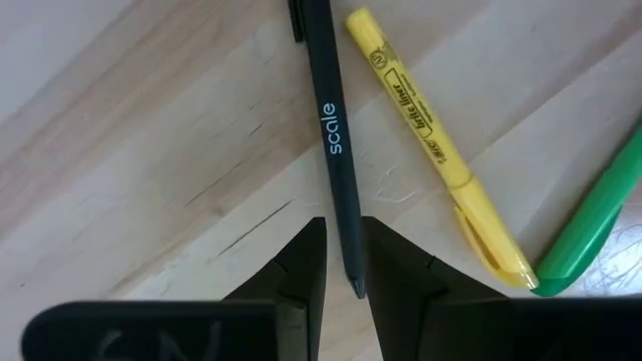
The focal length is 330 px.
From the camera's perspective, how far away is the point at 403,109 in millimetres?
118

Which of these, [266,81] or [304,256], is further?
[266,81]

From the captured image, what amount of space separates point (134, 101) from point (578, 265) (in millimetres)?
190

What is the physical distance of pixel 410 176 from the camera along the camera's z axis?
133 mm

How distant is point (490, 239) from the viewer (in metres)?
0.134

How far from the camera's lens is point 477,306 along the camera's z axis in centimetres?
4.4

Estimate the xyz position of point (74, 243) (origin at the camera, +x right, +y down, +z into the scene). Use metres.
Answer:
(-0.092, 0.024, 0.121)

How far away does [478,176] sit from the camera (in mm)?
137

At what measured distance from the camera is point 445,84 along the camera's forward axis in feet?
0.411

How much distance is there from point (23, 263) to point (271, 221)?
3.67 inches

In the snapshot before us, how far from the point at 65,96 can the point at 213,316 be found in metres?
0.113

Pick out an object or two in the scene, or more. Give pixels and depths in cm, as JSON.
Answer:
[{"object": "black pen", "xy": [333, 140], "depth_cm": 11.5}, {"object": "yellow highlighter", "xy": [431, 145], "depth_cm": 12.1}, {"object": "green marker", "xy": [597, 217], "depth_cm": 13.8}]

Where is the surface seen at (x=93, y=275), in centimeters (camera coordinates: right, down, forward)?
(-8.8, 3.7, 12.6)

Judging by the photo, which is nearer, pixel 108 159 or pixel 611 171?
pixel 108 159

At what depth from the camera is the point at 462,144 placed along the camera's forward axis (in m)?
0.132

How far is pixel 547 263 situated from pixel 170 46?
17.5 cm

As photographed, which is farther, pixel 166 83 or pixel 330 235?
pixel 330 235

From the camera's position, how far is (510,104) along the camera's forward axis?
0.131 m
